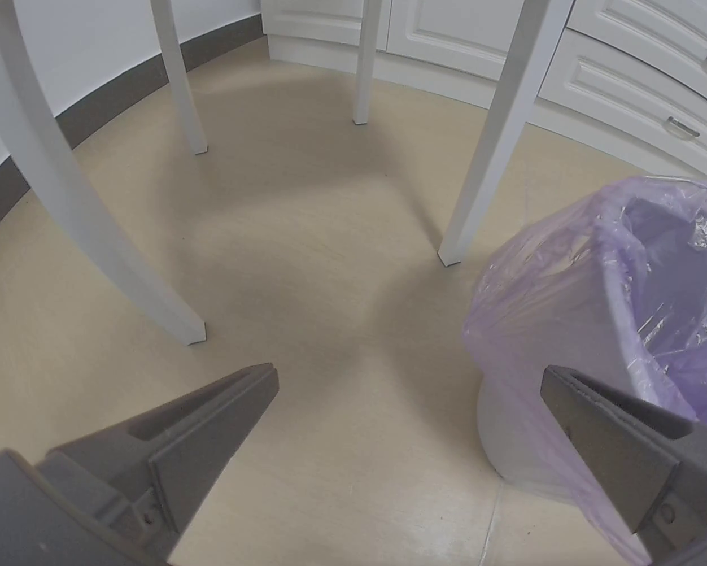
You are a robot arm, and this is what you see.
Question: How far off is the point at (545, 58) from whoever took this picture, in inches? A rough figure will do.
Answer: 6

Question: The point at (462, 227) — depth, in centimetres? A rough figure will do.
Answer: 31

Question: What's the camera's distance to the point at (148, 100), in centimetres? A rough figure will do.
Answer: 63

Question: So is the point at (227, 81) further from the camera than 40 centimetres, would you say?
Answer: yes

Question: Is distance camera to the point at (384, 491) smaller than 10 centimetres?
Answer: no

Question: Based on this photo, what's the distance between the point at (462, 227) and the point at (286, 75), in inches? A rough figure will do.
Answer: 27

